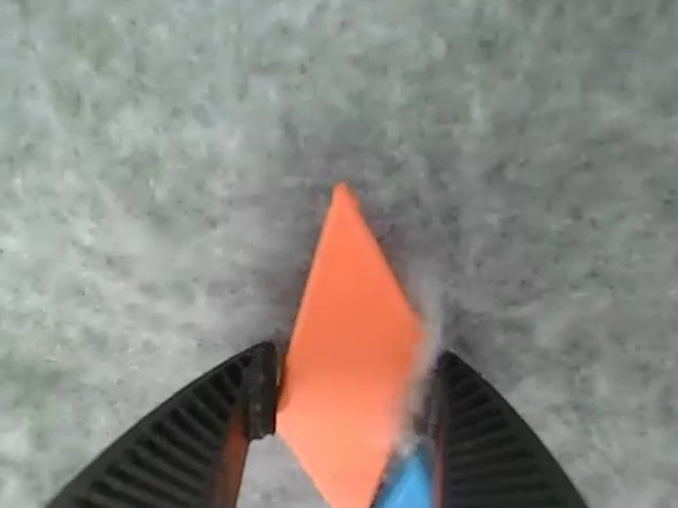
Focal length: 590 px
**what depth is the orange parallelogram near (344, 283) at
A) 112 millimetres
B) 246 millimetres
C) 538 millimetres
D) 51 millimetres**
A

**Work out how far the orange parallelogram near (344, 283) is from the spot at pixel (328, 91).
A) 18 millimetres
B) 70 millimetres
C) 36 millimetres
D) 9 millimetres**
C

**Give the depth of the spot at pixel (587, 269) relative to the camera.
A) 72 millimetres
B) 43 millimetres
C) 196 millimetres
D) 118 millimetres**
D

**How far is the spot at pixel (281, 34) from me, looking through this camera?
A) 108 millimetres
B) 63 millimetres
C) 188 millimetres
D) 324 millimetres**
A

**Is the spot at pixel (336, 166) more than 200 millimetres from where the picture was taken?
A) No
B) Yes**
A

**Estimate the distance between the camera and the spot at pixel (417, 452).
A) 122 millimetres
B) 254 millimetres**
A

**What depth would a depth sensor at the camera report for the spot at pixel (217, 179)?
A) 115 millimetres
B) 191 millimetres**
A

